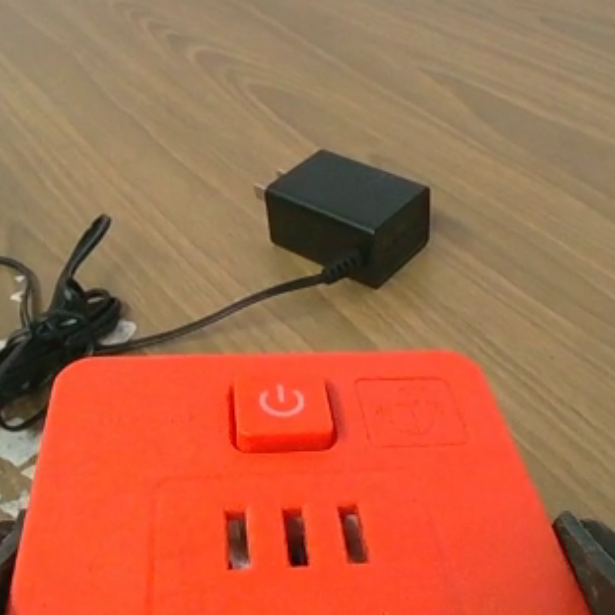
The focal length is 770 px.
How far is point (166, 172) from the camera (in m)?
0.34
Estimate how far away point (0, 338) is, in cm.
26.4
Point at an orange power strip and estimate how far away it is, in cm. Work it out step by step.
Position in the image: (288, 564)
Edges: (18, 562), (564, 562)
Apparent size = 564 - 18 = 546 px
True size ≈ 5.6 cm
Distance from the camera = focal length · true size / apparent size = 770 · 5.6 / 546 = 7.9 cm
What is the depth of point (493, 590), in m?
0.08
